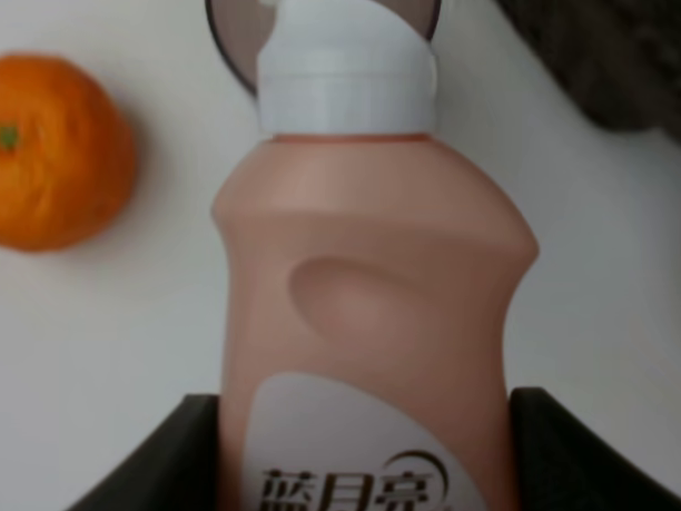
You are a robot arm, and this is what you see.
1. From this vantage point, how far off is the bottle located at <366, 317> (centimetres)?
9.1
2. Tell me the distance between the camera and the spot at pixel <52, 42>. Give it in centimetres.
29.7
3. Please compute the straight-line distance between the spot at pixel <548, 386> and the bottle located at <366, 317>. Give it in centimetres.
21.6
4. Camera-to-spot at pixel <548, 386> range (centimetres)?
28.5
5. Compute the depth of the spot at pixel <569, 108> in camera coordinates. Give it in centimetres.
28.9
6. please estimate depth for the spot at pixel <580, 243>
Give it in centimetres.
28.7
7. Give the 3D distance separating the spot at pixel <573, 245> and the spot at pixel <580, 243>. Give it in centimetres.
0.3
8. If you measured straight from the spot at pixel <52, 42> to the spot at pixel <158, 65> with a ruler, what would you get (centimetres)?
4.7
